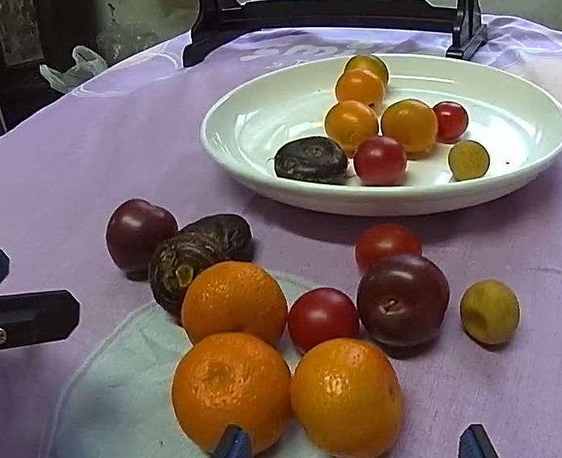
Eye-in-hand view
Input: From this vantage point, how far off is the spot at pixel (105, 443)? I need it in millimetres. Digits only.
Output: 187
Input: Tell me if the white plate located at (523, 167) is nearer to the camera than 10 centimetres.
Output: No.
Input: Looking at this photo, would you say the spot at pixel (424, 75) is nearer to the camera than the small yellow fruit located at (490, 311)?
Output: No.
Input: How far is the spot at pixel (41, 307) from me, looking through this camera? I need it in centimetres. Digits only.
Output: 16.0
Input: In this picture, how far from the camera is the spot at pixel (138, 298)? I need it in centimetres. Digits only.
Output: 26.0
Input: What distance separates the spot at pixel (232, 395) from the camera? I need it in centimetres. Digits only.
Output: 15.8
